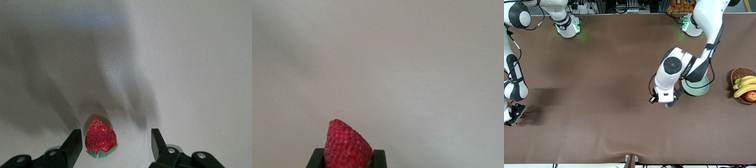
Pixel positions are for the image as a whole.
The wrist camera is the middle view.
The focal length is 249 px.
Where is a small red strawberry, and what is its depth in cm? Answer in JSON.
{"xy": [346, 152], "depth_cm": 14.4}
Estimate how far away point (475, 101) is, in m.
0.35
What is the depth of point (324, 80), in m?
0.34
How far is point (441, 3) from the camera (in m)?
0.34
